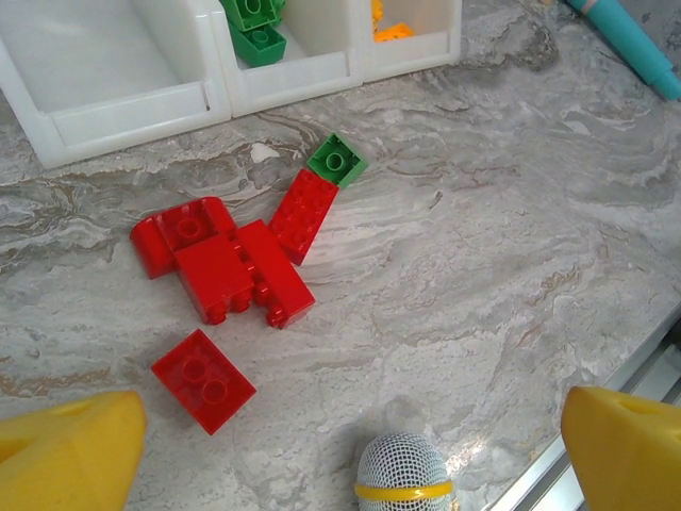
Tallying items from right to left across the image, does the green brick at (336, 162) get tallied before the red plastic brick at (195, 372)?
yes
Which should a helper touch first if told to work through the objects from right to left in this photo, the green brick at (336, 162) or the red plastic brick at (195, 372)?
the green brick
